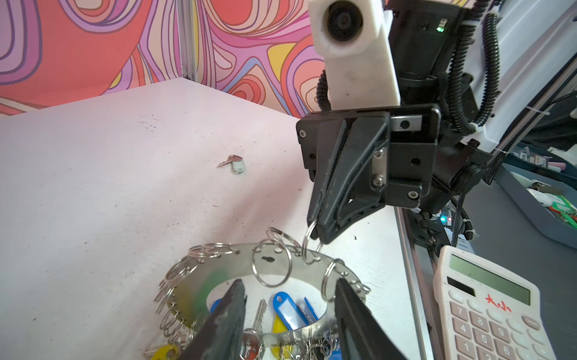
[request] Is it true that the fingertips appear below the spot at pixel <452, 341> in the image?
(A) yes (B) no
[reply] (B)
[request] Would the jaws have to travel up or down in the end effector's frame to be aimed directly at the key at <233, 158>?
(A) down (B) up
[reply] (A)
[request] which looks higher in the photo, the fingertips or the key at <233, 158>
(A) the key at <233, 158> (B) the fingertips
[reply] (A)
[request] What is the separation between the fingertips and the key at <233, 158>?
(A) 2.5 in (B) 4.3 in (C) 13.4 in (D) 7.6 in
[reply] (C)
